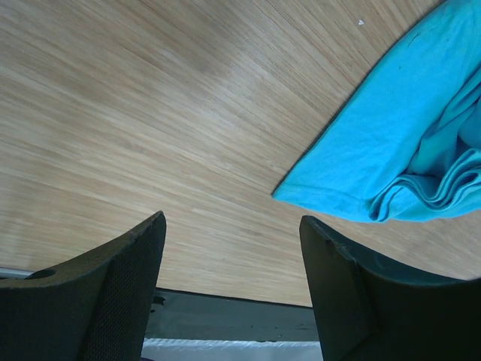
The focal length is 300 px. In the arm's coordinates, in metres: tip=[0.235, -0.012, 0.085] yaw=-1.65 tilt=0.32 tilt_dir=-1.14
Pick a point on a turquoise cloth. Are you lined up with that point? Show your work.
Turquoise cloth: at (398, 156)
Going straight down, the gripper lands at: (204, 138)
Gap right in the picture ≈ 0.176 m
Gap up in the picture ≈ -0.045 m
Picture right, in the arm's axes = (cos(yaw), sin(yaw)) = (cos(-1.65), sin(-1.65)) = (-0.079, -0.997)
Picture up, in the arm's axes = (-sin(yaw), cos(yaw)) = (0.997, -0.079)
Move = gap right · picture right + gap up · picture up = 0.176 · (-0.079, -0.997) + (-0.045) · (0.997, -0.079) = (-0.059, -0.172) m
New position = tip + move = (0.235, -0.012) + (-0.059, -0.172) = (0.176, -0.184) m
Length of the move = √((-0.059)² + (-0.172)²) = 0.182 m
Lined up (within 0.02 m)? 0.182 ≥ 0.02, so no
